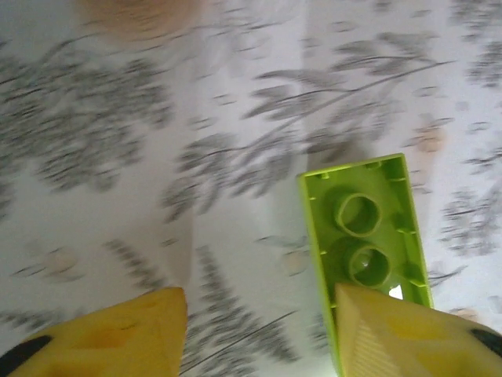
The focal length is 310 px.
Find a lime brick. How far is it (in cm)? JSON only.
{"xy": [365, 243], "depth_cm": 9.5}
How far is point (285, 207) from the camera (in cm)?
10.1
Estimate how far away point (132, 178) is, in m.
0.096
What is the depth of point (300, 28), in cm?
10.2
